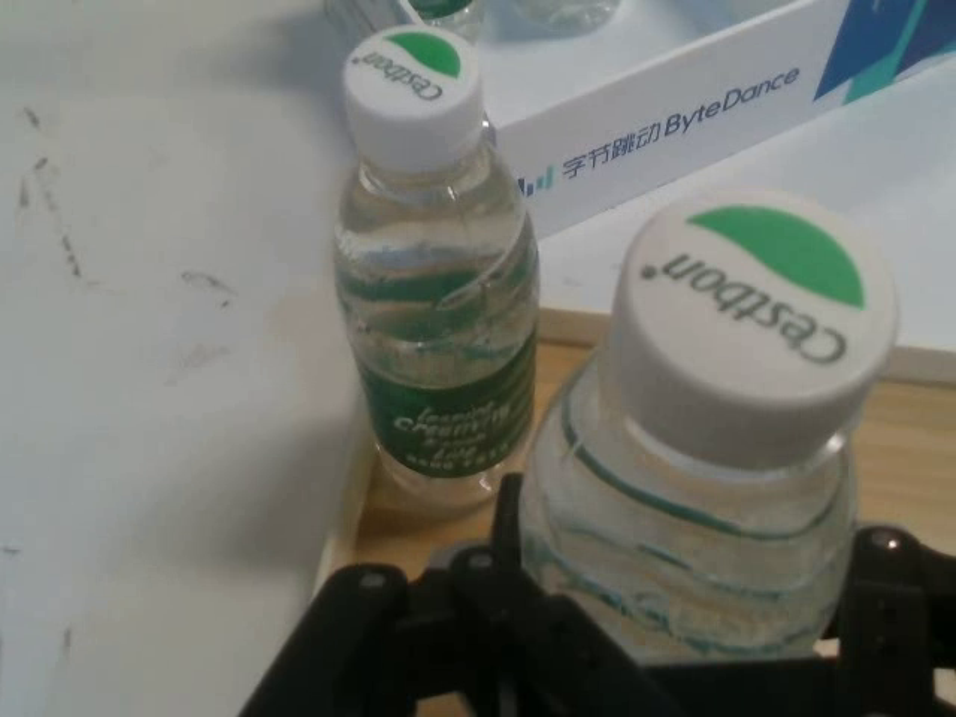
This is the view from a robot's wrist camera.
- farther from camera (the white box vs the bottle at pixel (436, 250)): The white box.
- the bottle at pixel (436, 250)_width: 2.2 inches.
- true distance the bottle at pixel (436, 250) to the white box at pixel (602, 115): 7.2 inches.
